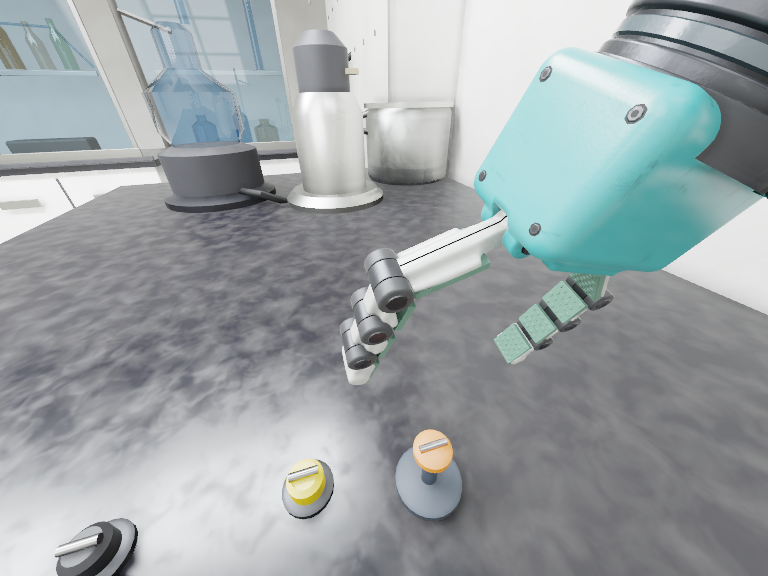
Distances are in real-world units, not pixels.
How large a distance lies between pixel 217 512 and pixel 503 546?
0.888 ft

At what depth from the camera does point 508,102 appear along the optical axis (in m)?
1.01

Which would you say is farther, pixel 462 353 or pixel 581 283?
pixel 462 353

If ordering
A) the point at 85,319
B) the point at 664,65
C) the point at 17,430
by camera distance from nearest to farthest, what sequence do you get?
the point at 664,65
the point at 17,430
the point at 85,319

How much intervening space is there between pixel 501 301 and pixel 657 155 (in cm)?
52.0

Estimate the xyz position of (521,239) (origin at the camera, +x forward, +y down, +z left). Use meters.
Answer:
(0.095, -0.016, -0.047)

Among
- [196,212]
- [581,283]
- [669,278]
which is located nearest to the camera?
[581,283]

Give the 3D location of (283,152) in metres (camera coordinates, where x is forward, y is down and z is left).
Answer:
(2.406, -1.168, 0.866)

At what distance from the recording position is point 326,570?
0.24 m

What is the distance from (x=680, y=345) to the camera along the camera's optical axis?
1.470 feet

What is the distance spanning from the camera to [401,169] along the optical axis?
132.2 cm

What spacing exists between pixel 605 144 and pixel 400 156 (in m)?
1.35

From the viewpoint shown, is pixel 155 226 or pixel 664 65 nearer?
pixel 664 65

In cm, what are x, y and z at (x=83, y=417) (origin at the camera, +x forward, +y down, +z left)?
(36.0, 16.7, 38.8)

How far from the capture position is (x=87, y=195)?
221.8 cm

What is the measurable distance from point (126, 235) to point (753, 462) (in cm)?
139.2

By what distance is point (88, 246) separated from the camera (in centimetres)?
81.6

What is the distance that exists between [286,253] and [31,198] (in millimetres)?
2852

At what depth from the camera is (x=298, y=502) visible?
0.27 meters

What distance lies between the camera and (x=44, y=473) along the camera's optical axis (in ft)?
1.00

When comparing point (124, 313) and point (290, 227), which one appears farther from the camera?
point (290, 227)

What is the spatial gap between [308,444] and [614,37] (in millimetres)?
390

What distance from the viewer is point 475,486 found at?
288mm
